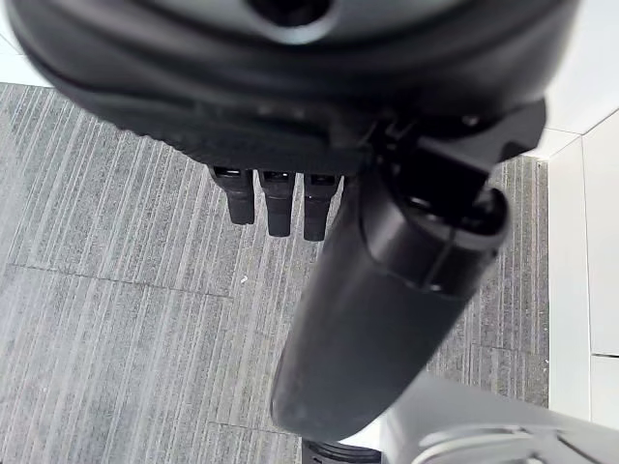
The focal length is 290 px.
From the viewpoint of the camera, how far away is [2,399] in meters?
0.535

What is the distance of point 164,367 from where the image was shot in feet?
1.864

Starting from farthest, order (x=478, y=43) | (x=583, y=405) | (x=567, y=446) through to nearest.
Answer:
(x=583, y=405), (x=567, y=446), (x=478, y=43)

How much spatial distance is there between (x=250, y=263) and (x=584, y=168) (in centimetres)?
68.7

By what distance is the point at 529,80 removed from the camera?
46 mm

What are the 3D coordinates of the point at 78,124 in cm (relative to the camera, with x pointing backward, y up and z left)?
(-68.1, 27.6, 56.2)

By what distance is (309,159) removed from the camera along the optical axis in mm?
67

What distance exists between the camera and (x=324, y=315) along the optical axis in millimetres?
63

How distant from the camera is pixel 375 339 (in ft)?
0.201

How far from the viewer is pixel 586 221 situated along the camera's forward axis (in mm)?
542

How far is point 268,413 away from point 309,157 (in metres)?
0.605

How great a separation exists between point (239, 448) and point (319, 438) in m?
0.578

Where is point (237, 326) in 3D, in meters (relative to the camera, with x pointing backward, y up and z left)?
(-0.589, -0.167, 0.169)

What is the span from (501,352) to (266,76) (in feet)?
2.321

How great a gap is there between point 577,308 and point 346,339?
0.675 meters

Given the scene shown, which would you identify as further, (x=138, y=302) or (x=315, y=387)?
(x=138, y=302)

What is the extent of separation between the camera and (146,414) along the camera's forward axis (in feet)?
1.800

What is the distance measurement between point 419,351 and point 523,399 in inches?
27.38

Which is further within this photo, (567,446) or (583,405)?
(583,405)

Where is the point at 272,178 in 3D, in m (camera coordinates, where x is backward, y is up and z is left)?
(-0.110, 0.024, 0.019)

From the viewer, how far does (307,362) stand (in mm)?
71

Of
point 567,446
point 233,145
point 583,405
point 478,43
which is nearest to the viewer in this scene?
point 478,43
